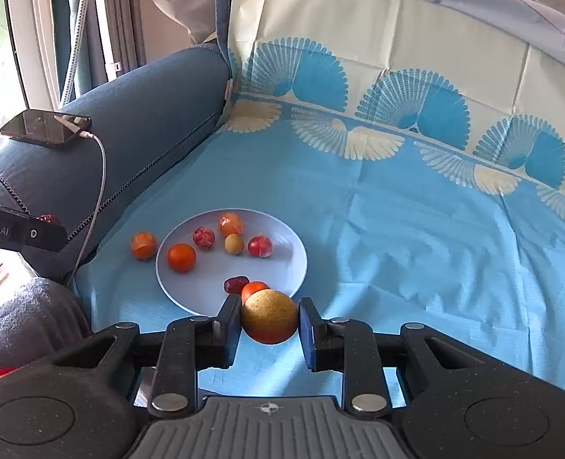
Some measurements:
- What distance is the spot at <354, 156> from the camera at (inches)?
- About 26.7 in.
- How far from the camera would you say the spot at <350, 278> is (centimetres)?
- It's roughly 44.4 cm from the lens.
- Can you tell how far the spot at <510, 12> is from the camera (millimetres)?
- About 492 mm from the camera.
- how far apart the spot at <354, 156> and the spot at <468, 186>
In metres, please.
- It comes to 0.254 m.
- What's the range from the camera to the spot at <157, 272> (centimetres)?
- Estimated at 39.9 cm.
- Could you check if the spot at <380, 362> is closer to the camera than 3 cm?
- No
